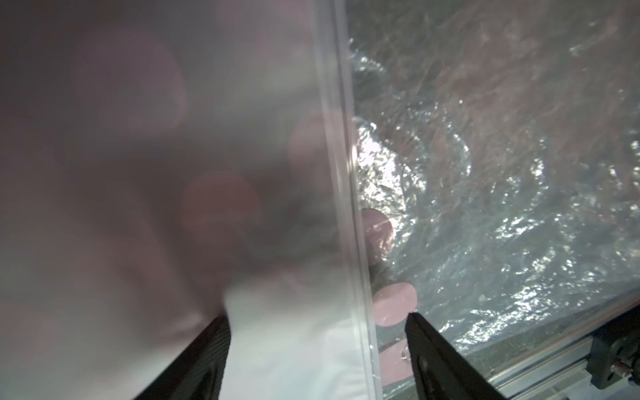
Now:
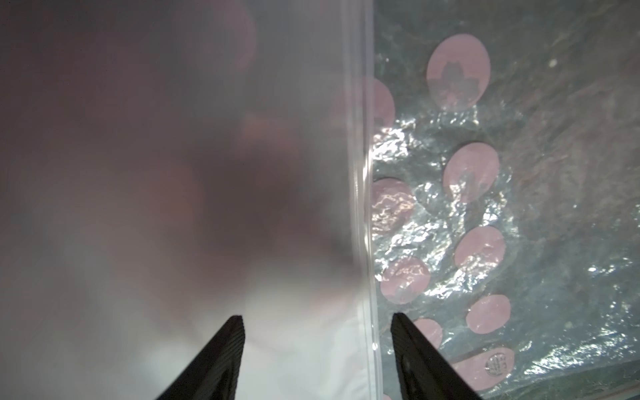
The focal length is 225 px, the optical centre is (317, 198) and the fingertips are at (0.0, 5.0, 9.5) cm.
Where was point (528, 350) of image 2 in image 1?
[447, 330]
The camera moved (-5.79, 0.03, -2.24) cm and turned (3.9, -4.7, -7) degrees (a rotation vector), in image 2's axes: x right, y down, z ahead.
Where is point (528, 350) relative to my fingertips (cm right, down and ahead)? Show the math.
In image 1: (447, 330)
Lens distortion: small
Corrected for the turn = (447, 330) rotated by (-3.9, 4.7, 7) degrees = (460, 377)
Disparity in x = 460 − 528 = -68 px
Pixels from centre = 460 − 317 = 143 px
Depth = (focal length × move right − pixels from centre × move ahead) / disparity = (225 × (-5.79) − 143 × (-2.24)) / (-68) = (-1302.75 − (-320.32)) / (-68) = -982.43 / (-68) = 14.4 cm
Right of the camera ≈ 13.5 cm
Down from the camera ≈ 9.2 cm
From the fingertips = (right, down, depth) − fingertips = (13.5, 9.2, 14.4) − (0.0, 5.0, 9.5) = (13.5, 4.2, 4.9) cm
Between the fingers? no
